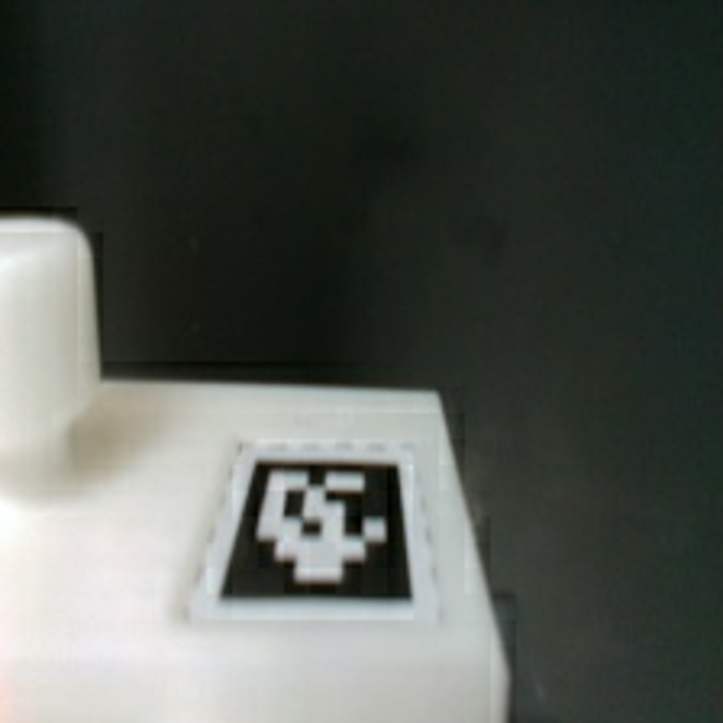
Operator: From this vantage point, how far off is the surface at 637,237?
Robot: 5.1 in
Operator: Report the point-to-point distance between the surface at 337,372 and the surface at 4,185.
Robot: 3.4 in
Operator: Give the depth of the surface at 4,185 relative to the camera.
Robot: 5.0 in
Operator: Checking: how far is the surface at 492,56 from my camera right now?
Robot: 4.8 in
